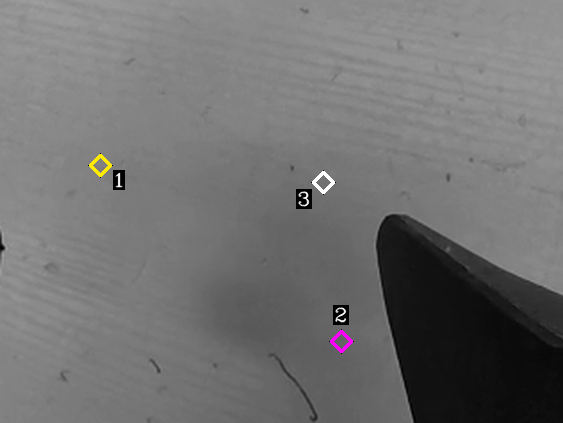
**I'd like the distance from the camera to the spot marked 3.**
The range from the camera to the spot marked 3 is 8.6 inches.

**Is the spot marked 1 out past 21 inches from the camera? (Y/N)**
N.

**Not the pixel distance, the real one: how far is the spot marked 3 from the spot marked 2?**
The 3D distance between the spot marked 3 and the spot marked 2 comes to 1.9 inches.

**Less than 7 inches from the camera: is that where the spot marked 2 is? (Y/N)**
N.

